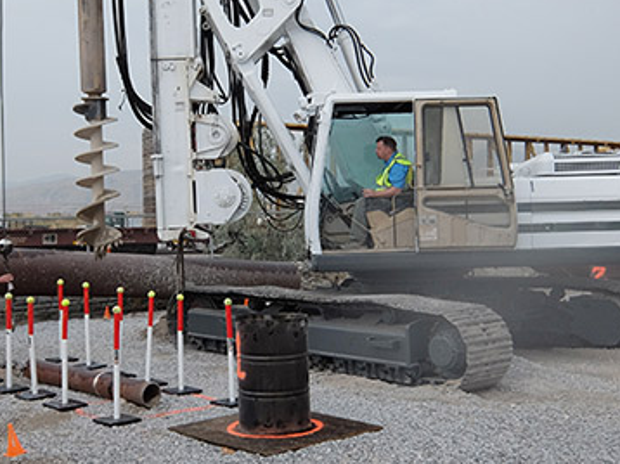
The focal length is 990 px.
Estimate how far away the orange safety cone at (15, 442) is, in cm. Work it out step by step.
Opposite edges: (7, 424), (23, 455)
Real span ≈ 23.3 cm
Span in pixels = √((23 − 7)² + (455 − 424)²) = 35 px
Depth = focal length × real span / span in pixels = 990 × 23.3 / 35 = 659.1 cm
